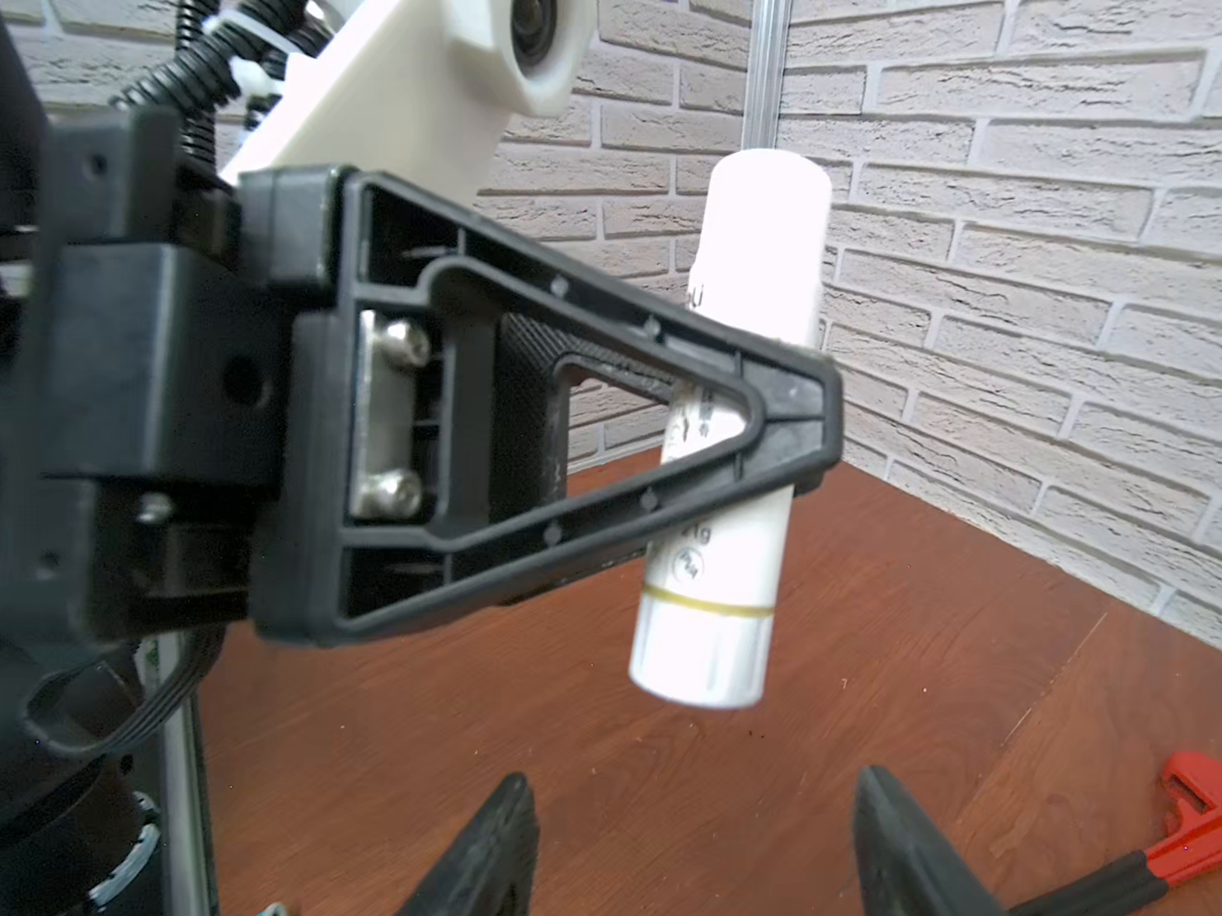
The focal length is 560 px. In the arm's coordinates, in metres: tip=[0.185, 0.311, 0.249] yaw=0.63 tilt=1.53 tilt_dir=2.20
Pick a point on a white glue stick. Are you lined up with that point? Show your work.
White glue stick: pixel (758, 240)
Spot straight below the gripper: below the image
Offset right in the image ≈ 0.008 m
Offset up in the image ≈ 0.045 m
Image right, in the arm's axes = (cos(yaw), sin(yaw)) = (cos(0.63), sin(0.63)) = (0.808, 0.589)
Image up, in the arm's axes = (-sin(yaw), cos(yaw)) = (-0.589, 0.808)
Move = offset right * image right + offset up * image up = 0.008 * (0.808, 0.589) + 0.045 * (-0.589, 0.808) = (-0.020, 0.041) m
Target = tip + move = (0.185, 0.311) + (-0.020, 0.041) = (0.165, 0.352) m
Distance to move = sqrt((-0.020)^2 + 0.041^2) = 0.046 m
Lined up (within 0.02 m)? 0.046 >= 0.02, so no
